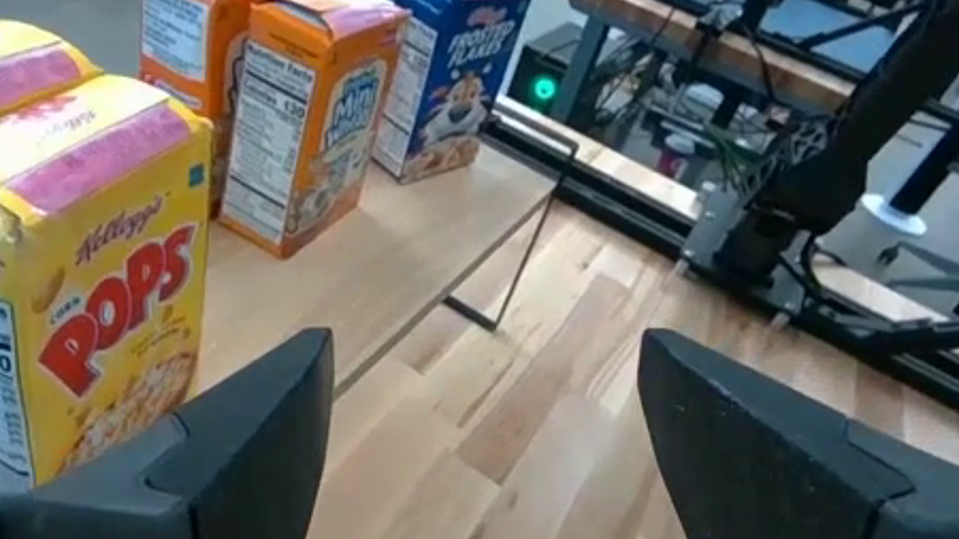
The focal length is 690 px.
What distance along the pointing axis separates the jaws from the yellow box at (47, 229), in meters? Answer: For the fingertips to be even with the yellow box at (47, 229), the arm must advance 0.054 m.
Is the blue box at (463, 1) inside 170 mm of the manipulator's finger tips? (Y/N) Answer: N
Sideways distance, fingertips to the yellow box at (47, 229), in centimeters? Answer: Relative to the jaws, the side-to-side position of the yellow box at (47, 229) is 10.0 cm to the left.
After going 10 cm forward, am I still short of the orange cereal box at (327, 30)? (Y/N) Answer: Y
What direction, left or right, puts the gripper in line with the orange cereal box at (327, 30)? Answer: To center on the orange cereal box at (327, 30), the arm must translate left.
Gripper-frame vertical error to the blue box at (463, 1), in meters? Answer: In the tool frame, the vertical correction needed to align with the blue box at (463, 1) is 0.051 m up.
